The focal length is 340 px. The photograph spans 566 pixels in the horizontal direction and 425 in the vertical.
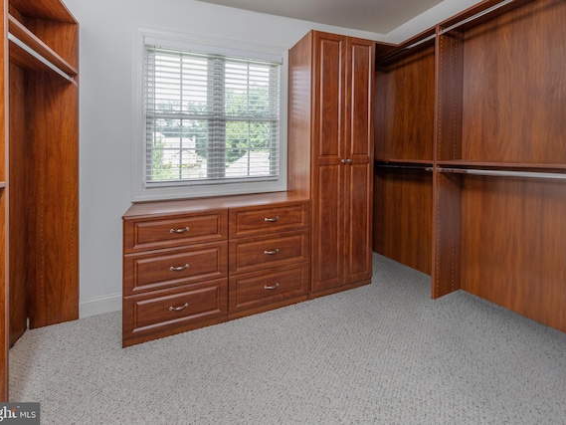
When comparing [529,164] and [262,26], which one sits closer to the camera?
[529,164]

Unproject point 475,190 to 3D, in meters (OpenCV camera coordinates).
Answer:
(1.65, -0.19, 2.89)

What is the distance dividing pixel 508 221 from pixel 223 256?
7.27 ft

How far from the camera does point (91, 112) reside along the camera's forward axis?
265cm

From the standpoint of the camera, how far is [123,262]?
222cm

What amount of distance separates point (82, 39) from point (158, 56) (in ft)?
1.78

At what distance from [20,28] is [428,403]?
2.67 m

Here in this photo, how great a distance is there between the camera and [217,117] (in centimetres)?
311

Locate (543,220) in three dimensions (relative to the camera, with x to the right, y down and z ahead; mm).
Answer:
(1838, 56, 2373)

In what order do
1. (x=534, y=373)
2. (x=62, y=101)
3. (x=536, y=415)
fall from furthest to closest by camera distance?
(x=62, y=101), (x=534, y=373), (x=536, y=415)

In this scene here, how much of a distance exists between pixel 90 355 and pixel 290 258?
5.07 feet

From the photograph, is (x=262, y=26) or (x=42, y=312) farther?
(x=262, y=26)

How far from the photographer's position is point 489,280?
110 inches

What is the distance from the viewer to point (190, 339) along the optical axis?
2357mm

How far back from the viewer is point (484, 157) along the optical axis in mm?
2779

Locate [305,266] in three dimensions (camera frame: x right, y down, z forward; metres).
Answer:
(0.20, 0.46, 2.93)

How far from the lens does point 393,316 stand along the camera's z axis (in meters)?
2.68

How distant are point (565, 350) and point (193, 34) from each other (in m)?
3.60

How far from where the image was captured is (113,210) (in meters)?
2.78

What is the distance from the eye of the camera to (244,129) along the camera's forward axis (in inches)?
129

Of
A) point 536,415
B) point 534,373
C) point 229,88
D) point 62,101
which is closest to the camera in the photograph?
point 536,415

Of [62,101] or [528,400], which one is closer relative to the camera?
[528,400]

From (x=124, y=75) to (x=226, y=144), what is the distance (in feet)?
3.20
